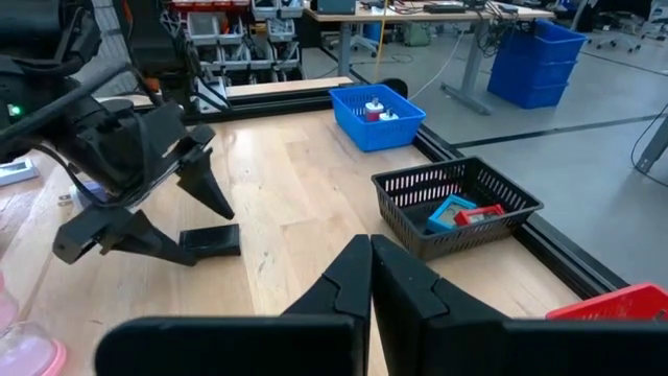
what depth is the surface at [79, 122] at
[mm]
277 mm
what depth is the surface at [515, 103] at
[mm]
2923 mm
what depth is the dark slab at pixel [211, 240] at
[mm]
349 mm
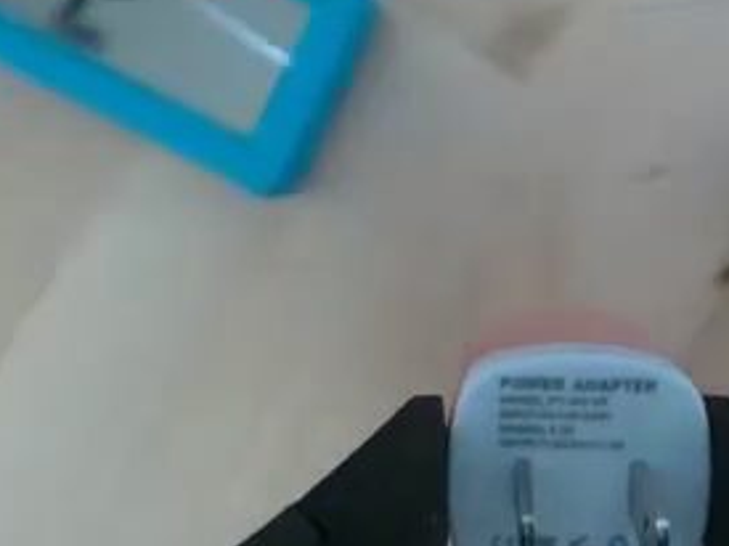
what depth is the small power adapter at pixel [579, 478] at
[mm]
90 mm
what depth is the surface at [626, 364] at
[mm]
89 mm
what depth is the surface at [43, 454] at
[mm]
152 mm
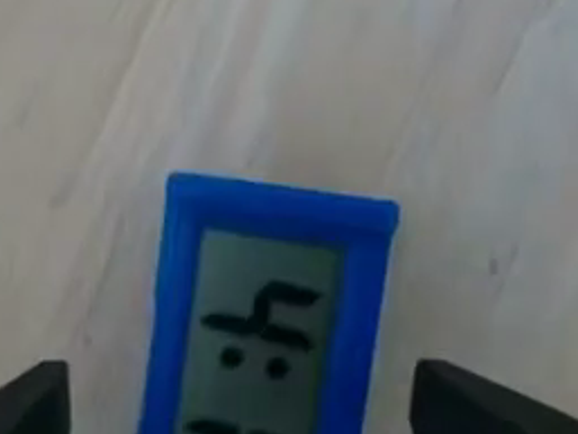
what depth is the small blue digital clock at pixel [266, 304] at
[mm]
106 mm
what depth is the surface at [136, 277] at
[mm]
121 mm
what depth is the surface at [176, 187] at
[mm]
107 mm
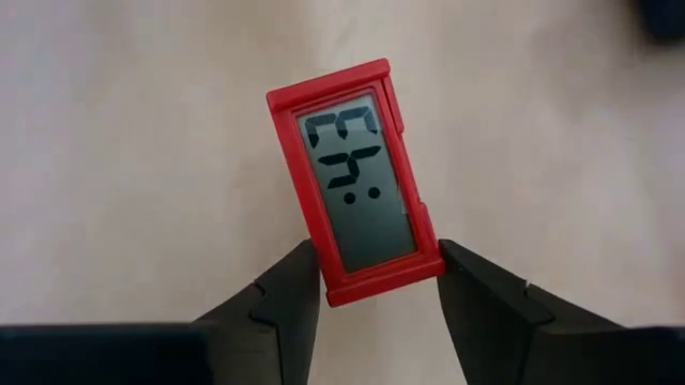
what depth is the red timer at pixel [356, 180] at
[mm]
97 mm
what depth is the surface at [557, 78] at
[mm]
167 mm
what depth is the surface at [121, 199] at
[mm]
135 mm
